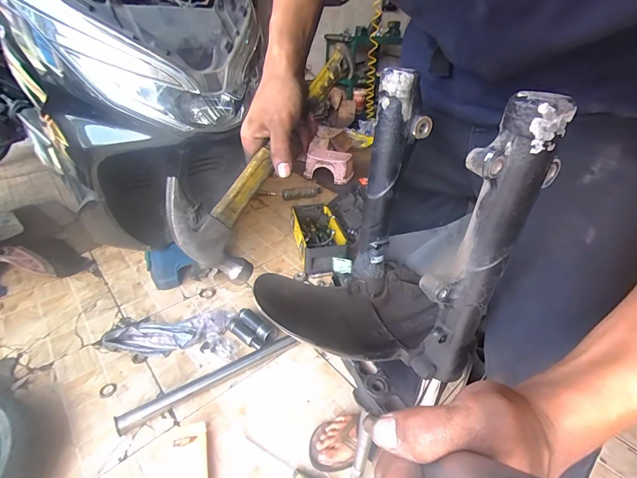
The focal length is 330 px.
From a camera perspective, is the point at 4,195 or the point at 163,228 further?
the point at 4,195

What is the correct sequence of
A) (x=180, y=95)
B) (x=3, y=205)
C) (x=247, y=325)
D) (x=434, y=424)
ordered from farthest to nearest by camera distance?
1. (x=3, y=205)
2. (x=247, y=325)
3. (x=180, y=95)
4. (x=434, y=424)

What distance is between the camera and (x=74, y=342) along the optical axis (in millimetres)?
979

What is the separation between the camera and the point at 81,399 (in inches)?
33.45

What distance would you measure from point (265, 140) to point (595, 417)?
0.355m

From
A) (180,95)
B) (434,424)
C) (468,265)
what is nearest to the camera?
(434,424)

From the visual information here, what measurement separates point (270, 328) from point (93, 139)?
667mm

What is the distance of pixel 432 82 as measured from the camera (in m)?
0.402

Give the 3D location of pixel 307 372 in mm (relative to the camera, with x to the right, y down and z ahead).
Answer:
(-31, 383, 942)

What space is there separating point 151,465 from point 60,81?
0.836 m

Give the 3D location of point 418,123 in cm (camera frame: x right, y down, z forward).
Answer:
(11.7, -13.4, 38.1)

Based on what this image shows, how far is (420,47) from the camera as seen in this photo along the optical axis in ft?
1.427

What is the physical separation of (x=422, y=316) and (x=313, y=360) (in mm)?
558

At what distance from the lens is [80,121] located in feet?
2.123

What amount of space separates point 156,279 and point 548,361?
1145 millimetres

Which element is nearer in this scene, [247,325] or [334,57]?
[334,57]

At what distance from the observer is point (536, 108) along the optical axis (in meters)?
0.226

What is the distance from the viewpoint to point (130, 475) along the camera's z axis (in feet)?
2.334

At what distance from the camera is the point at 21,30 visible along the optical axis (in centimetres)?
64.7

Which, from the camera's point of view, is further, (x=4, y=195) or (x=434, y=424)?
(x=4, y=195)

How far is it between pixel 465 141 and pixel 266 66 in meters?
0.262

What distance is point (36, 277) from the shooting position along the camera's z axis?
45.40 inches

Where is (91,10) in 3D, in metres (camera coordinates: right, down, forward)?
(-0.383, -0.385, 0.553)
